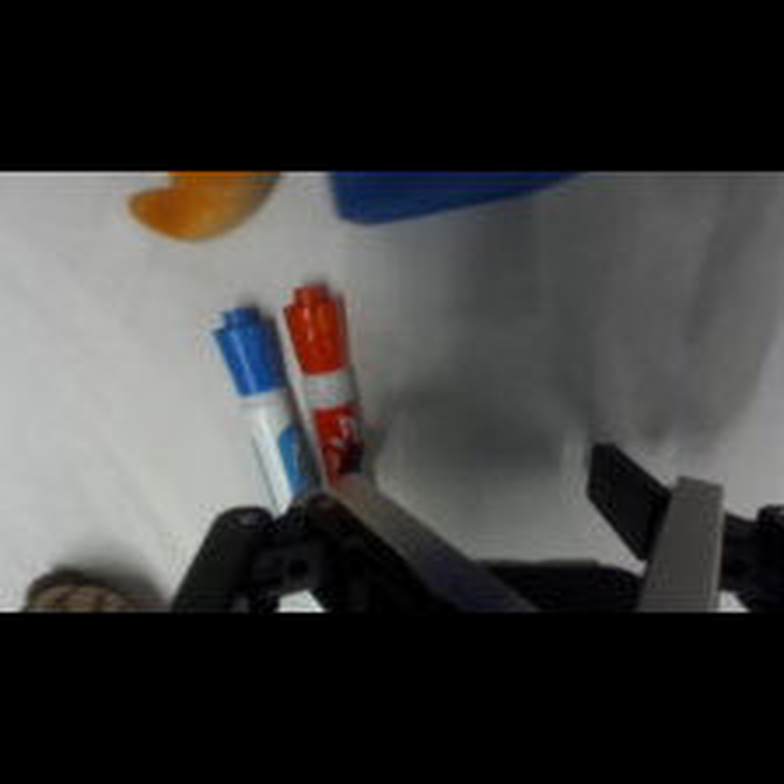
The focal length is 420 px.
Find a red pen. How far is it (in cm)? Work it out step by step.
Pixel: (313, 320)
Opposite edges: (306, 387), (350, 377)
Span in pixels = √((350 - 306)² + (387 - 377)²) = 45 px
Physical span ≈ 1.6 cm
Distance from the camera = focal length × physical span / span in pixels = 420 × 1.6 / 45 = 14.9 cm
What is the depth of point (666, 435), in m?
0.149
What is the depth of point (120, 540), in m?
0.179
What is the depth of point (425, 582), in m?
0.077
